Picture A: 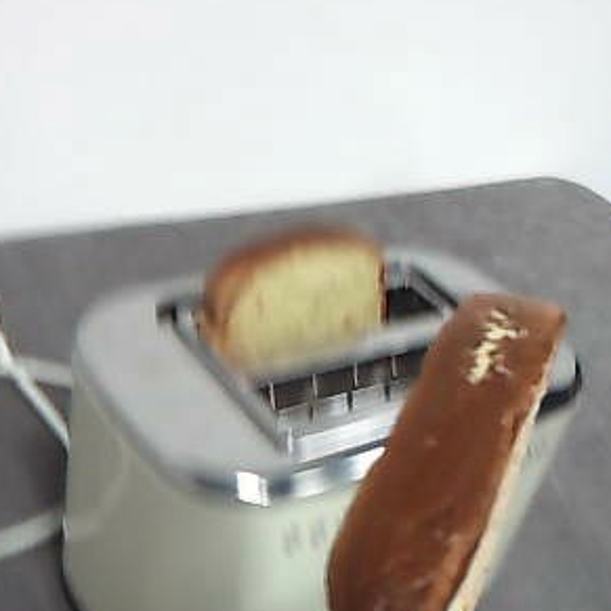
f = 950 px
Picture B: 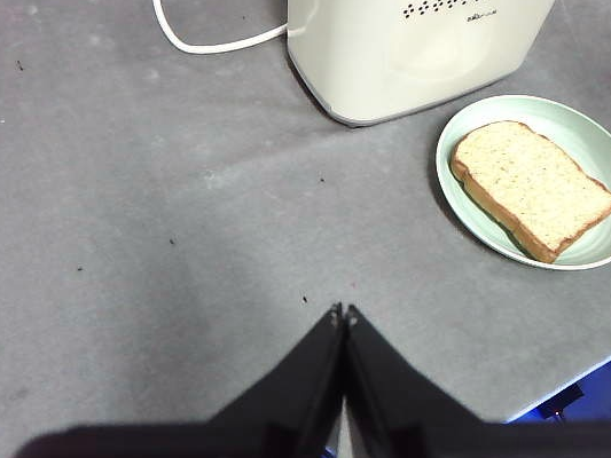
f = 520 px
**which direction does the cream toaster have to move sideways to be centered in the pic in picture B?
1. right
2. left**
2.

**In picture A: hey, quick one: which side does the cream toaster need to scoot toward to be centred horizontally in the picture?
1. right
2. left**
1.

